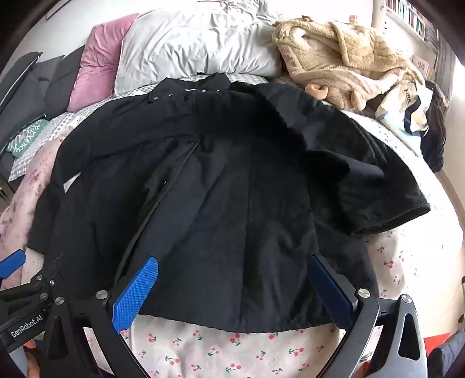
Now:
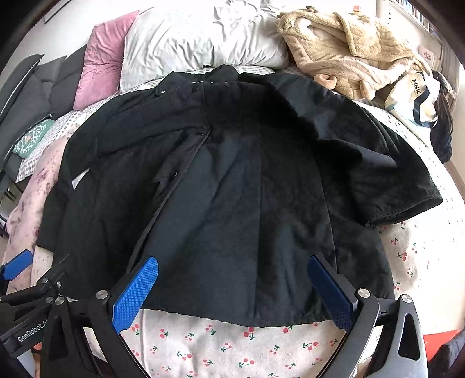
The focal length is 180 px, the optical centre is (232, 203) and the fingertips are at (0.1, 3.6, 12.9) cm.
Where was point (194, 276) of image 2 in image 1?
[181, 283]
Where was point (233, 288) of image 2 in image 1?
[219, 294]
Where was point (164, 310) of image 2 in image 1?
[152, 315]
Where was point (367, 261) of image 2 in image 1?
[352, 270]
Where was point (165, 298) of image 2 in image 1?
[154, 303]
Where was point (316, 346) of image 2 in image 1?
[303, 352]
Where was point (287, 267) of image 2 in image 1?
[272, 276]
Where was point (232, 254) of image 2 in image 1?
[218, 262]
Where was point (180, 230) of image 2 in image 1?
[168, 238]
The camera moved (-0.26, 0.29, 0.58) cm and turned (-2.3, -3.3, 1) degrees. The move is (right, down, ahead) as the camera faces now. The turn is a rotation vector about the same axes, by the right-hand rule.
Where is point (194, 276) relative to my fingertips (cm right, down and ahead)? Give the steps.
Match in image 1: (181, 283)
Lens distortion: too large to triangulate
Depth: about 16.7 cm
Right of the camera: about -3.8 cm
Down from the camera: about 7.4 cm
From the fingertips = (right, down, depth) - fingertips = (-3.8, 7.4, 16.7) - (0.1, 3.6, 12.9) = (-3.9, 3.8, 3.8) cm
Is that point where the fingertips would close? no
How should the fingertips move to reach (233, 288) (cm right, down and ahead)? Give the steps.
Match in image 1: (219, 294)
Lens distortion: small
Corrected for the turn = (219, 294) rotated by (2.3, 3.3, -1) degrees = (231, 285)
Disparity in y = 285 - 288 = -3 px, too small to triangulate
Depth: about 16.6 cm
Right of the camera: about 0.1 cm
Down from the camera: about 8.5 cm
From the fingertips = (right, down, depth) - fingertips = (0.1, 8.5, 16.6) - (0.1, 3.6, 12.9) = (0.0, 4.9, 3.7) cm
Is that point where the fingertips would close? no
